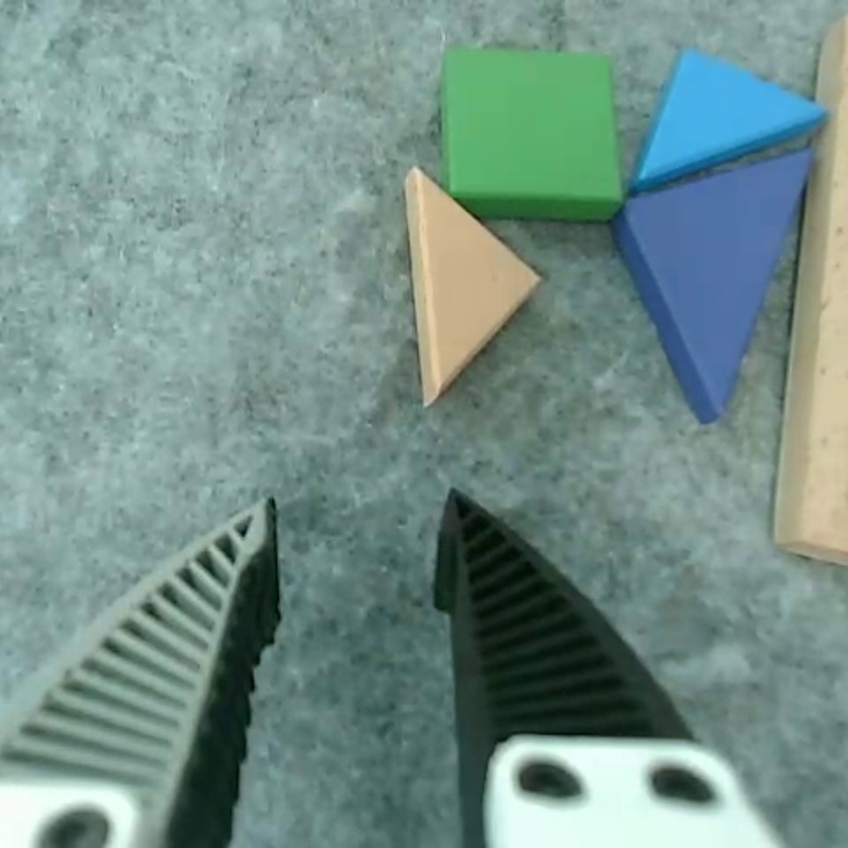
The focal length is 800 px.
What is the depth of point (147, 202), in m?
0.161
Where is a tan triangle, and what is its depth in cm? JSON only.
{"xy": [470, 281], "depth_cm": 15.3}
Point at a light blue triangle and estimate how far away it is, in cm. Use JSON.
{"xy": [718, 113], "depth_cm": 16.8}
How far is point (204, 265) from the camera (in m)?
0.159
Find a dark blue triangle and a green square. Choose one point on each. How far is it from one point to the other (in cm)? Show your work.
Dark blue triangle: pixel (704, 239), depth ≈ 16.2 cm
Green square: pixel (530, 140), depth ≈ 16.1 cm
Offset in the image plane ≈ 4.0 cm
Depth offset = 16.2 − 16.1 = 0.1 cm
Total distance = √(offset in the image plane² + depth offset²) = √(4.0² + 0.1²) = 4.0 cm
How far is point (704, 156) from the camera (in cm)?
16.6
